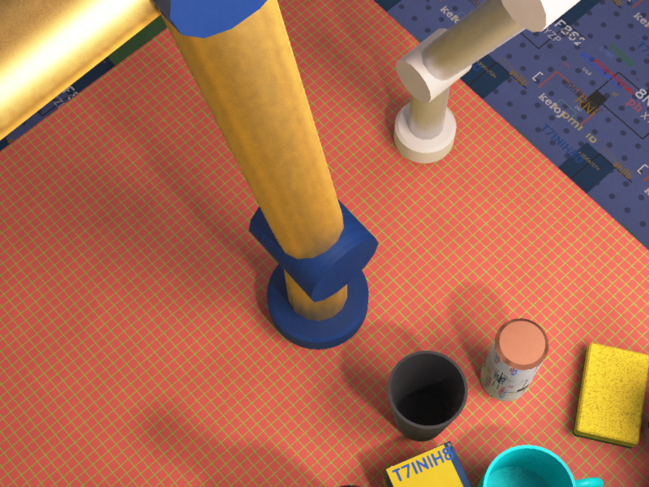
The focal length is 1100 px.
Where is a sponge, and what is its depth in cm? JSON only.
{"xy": [611, 395], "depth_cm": 116.6}
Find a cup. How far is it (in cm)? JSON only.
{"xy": [426, 394], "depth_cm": 119.3}
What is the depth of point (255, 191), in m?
0.87
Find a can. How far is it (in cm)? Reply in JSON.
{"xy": [513, 359], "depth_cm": 107.2}
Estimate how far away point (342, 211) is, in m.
1.04
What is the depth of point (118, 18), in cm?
52.6
